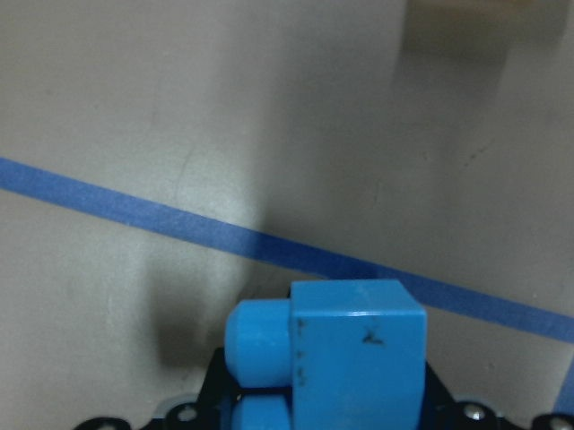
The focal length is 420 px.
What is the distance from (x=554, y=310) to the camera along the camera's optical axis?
0.516 ft

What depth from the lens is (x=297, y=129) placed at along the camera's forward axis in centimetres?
14.1

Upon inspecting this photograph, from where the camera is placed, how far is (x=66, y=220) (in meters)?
0.14

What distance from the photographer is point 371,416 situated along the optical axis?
0.392 feet

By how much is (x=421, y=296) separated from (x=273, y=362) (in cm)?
6.3

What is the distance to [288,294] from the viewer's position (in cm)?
14.6

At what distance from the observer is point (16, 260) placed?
14.0 centimetres

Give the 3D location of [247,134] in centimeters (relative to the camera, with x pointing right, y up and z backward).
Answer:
(-1.4, 2.8, -14.0)

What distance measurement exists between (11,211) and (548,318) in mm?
196

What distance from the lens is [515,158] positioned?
14.8cm

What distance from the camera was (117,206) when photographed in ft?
0.46

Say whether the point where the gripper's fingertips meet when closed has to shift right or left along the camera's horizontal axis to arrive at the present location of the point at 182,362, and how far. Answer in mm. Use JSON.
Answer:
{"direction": "left", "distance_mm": 51}

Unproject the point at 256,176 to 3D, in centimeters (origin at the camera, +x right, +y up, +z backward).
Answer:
(-1.1, 1.4, -14.3)

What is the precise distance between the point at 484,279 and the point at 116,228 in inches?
5.23

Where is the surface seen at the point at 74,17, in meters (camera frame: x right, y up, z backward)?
(-0.068, 0.063, -0.131)

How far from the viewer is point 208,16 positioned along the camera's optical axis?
0.13 m

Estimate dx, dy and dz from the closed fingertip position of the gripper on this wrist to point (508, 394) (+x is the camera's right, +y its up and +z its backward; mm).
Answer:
(73, -12, 0)

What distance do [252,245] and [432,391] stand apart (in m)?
0.07

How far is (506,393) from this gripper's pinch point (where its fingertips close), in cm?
7.2

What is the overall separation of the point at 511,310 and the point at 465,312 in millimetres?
18
